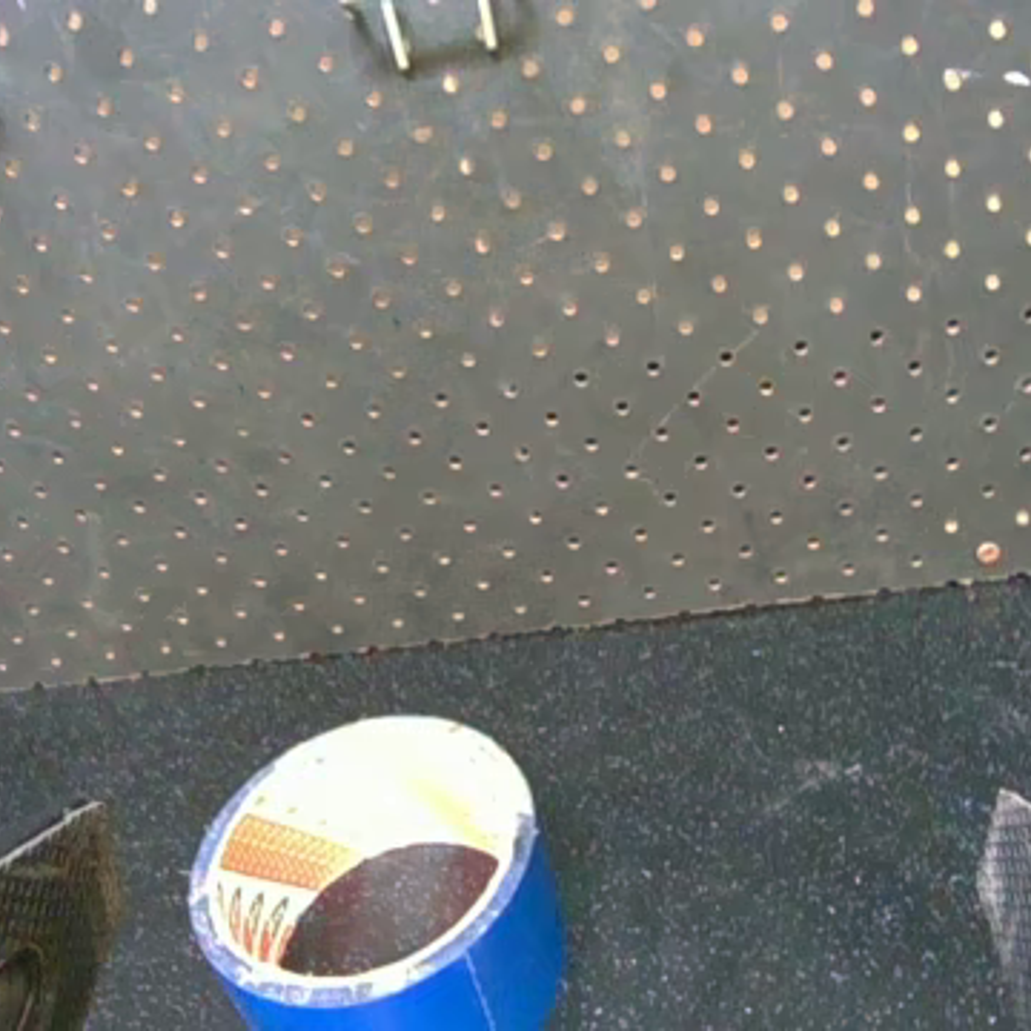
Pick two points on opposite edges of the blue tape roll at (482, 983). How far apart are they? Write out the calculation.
Physical size ≈ 8.8 cm
Edges: (193, 873), (551, 873)
Size in the image = 551 - 193 = 358 px
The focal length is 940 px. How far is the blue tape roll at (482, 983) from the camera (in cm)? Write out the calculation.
Depth = focal length * physical size / size in the image = 940 * 8.8 / 358 = 23.1 cm
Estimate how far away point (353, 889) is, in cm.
28.0
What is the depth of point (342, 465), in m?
0.35
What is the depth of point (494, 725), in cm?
33.9
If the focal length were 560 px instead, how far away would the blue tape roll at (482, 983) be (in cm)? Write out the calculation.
Depth = focal length * physical size / size in the image = 560 * 8.8 / 358 = 13.8 cm
